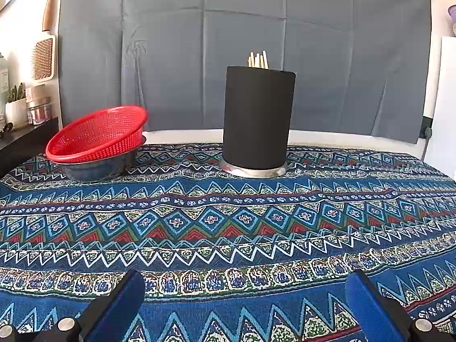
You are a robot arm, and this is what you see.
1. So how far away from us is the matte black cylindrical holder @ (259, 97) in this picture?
It's roughly 13.0 inches from the lens.
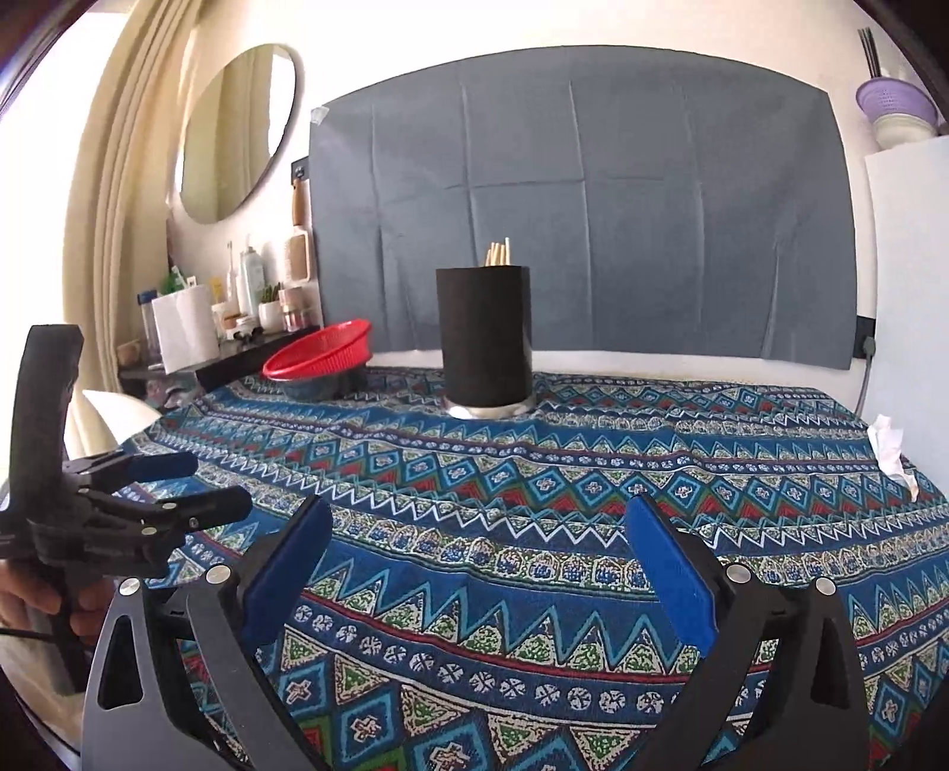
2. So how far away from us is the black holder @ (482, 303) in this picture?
It's roughly 14.6 inches from the lens.
